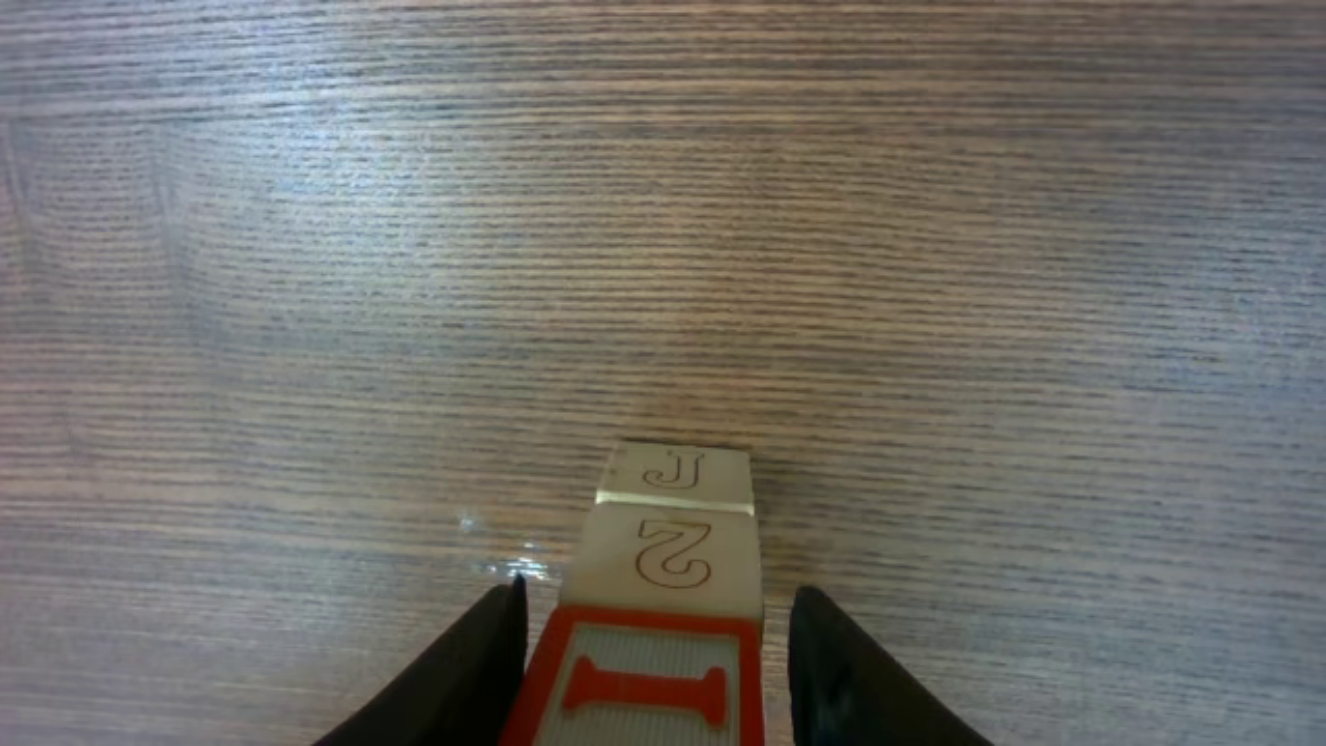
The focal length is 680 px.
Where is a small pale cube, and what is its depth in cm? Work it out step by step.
Location: (655, 475)
Edges: (606, 471), (750, 483)
Apparent span = sqrt((750 - 606)**2 + (483 - 471)**2) = 144 px
Physical span ~ 2.9 cm
Depth = focal length * physical span / apparent span = 680 * 2.9 / 144 = 13.7 cm
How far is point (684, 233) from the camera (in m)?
0.143
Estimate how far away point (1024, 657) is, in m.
0.162
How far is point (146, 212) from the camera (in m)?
0.153
